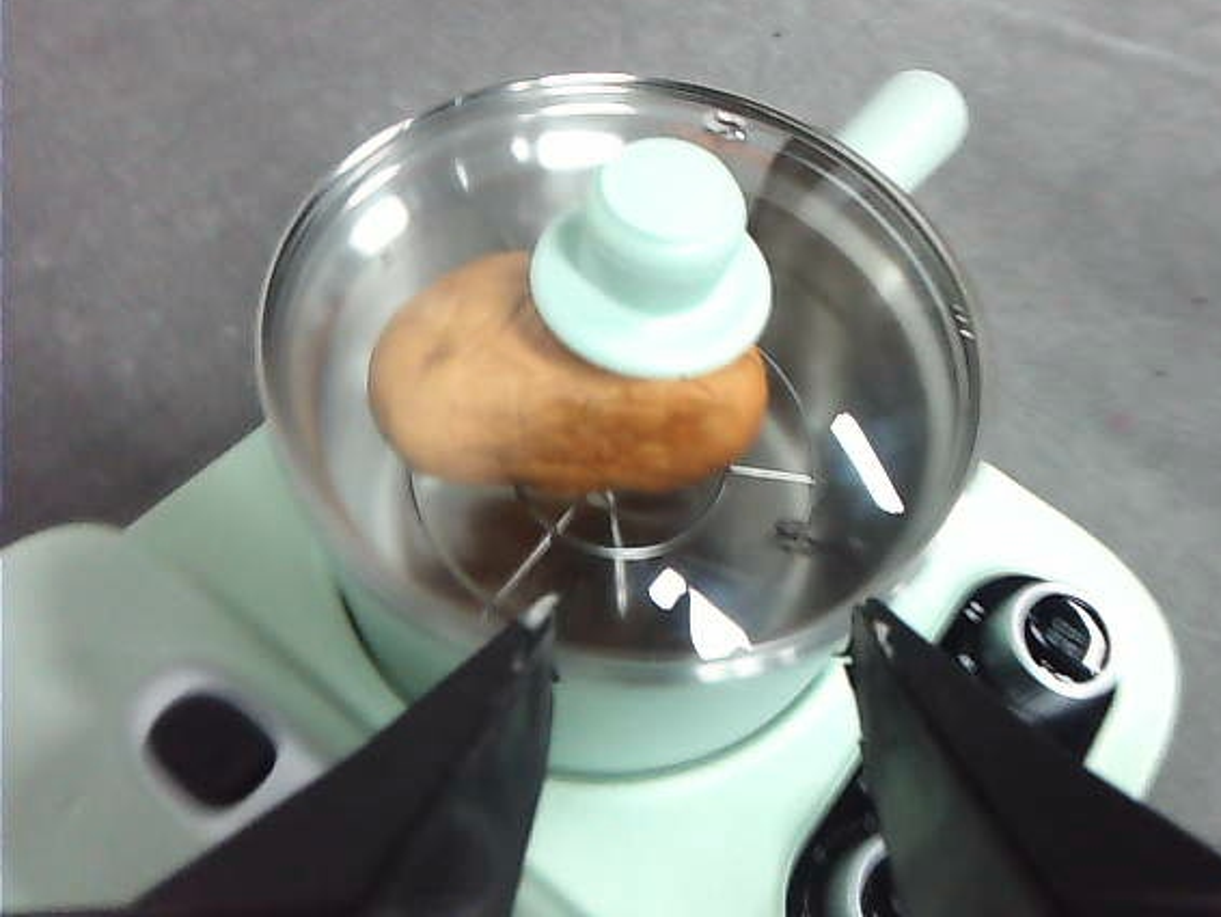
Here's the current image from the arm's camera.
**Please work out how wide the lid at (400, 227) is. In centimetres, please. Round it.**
Best guess: 15 centimetres.

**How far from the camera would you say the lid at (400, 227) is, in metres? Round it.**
0.23 metres, roughly.

